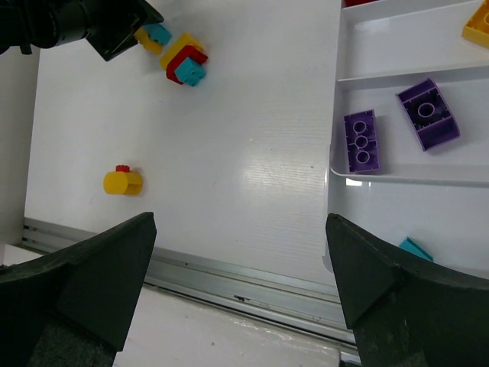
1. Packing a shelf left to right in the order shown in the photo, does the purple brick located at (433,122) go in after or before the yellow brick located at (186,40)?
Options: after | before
after
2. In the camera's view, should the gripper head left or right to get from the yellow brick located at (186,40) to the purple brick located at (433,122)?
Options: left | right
right
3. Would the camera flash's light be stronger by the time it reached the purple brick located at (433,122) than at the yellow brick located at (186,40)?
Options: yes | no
yes
